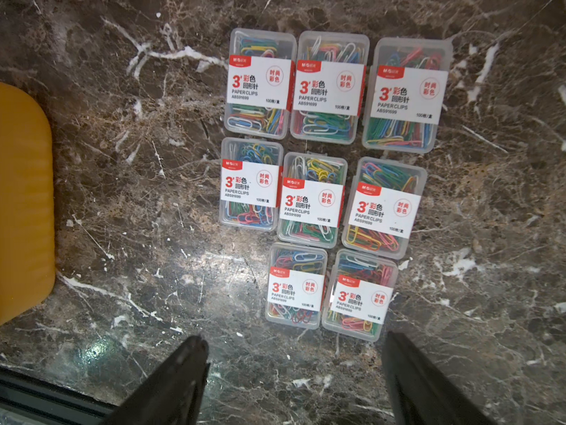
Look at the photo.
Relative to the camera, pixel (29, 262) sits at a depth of 10.0 inches.
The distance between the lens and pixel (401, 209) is 7.0 inches.
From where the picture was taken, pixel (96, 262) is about 11.0 inches away.
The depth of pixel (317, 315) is 8.3 inches.
